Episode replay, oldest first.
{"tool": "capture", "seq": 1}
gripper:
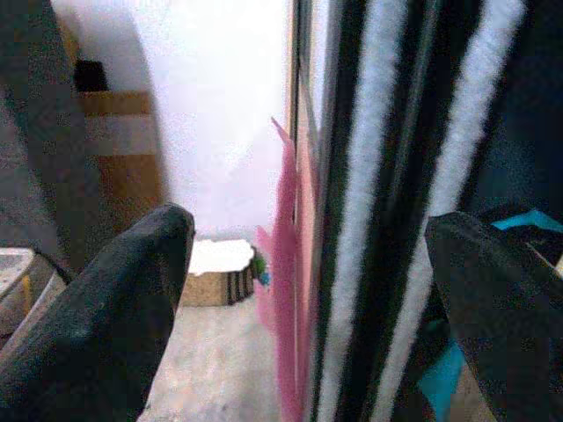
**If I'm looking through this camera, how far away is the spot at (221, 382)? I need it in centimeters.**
89.4

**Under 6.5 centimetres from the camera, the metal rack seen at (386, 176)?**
No.

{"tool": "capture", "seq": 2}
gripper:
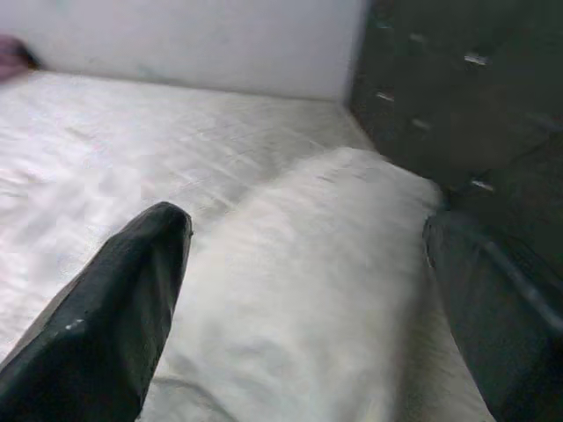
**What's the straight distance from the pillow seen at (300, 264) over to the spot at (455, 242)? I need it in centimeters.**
36.8

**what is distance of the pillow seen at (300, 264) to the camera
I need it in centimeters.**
44.9

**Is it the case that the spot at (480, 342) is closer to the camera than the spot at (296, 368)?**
Yes.

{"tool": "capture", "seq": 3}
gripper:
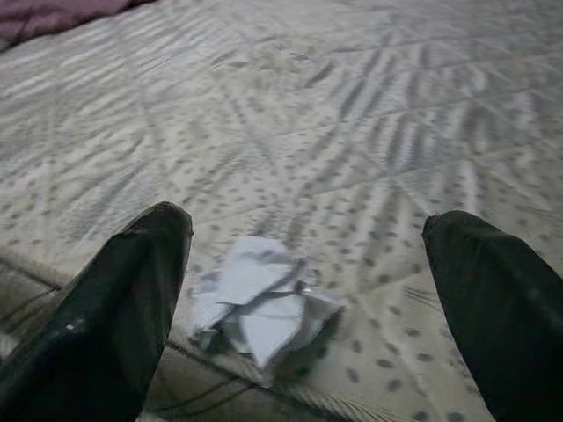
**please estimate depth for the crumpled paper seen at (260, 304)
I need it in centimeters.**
19.4

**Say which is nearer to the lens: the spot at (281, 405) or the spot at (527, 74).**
spot at (281, 405)

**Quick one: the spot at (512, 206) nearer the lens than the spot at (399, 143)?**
Yes.

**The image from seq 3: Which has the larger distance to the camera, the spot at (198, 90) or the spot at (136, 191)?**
spot at (198, 90)

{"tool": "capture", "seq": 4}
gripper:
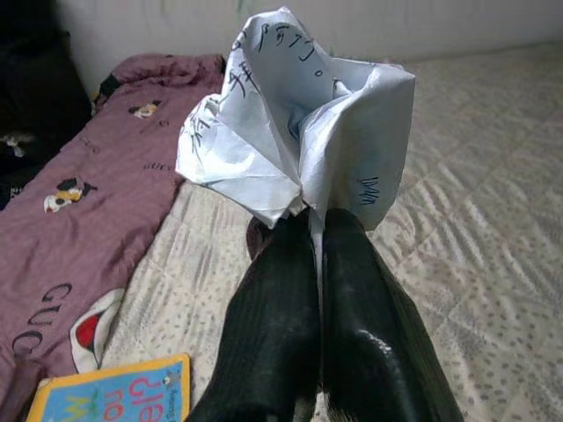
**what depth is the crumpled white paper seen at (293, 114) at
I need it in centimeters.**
10.0

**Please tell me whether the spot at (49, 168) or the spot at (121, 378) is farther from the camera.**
spot at (49, 168)

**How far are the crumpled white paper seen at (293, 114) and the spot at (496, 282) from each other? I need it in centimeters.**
52.2

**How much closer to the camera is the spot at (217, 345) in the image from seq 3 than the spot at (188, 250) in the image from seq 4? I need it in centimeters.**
44.0

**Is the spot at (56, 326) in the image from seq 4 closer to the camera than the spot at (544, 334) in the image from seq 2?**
No.

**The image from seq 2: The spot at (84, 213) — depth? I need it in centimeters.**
73.6

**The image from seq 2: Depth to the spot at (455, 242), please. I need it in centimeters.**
8.7

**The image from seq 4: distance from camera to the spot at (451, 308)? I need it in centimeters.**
48.3

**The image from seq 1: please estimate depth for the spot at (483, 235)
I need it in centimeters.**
8.0

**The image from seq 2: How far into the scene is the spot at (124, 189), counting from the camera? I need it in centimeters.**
82.1

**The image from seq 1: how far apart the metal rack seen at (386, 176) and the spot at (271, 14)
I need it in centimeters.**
90.9

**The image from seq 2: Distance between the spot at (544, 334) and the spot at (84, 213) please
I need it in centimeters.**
81.1

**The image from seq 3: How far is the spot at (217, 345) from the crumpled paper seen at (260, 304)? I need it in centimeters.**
4.2

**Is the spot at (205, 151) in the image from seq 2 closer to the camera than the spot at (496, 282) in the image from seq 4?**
No.

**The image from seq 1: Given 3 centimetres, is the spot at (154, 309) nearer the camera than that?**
No.

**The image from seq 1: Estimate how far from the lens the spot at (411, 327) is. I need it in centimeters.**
15.0

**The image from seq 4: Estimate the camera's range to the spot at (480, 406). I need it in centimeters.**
38.5

